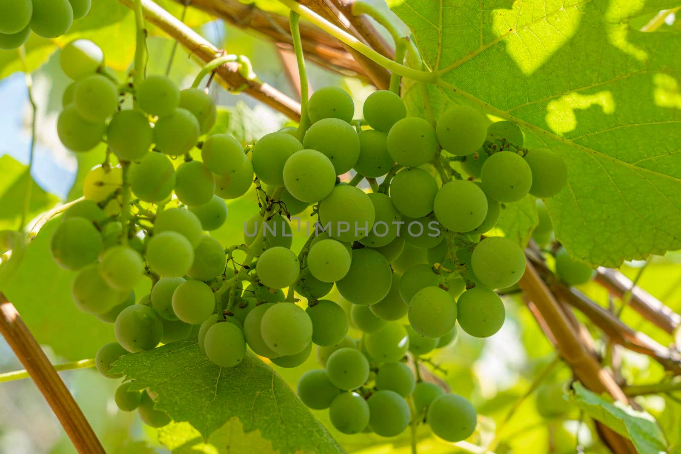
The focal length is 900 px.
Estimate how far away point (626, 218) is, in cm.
26.8
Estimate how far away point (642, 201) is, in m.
0.26
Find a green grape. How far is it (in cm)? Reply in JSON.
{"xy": [366, 278], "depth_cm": 23.6}
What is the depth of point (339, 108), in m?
0.24
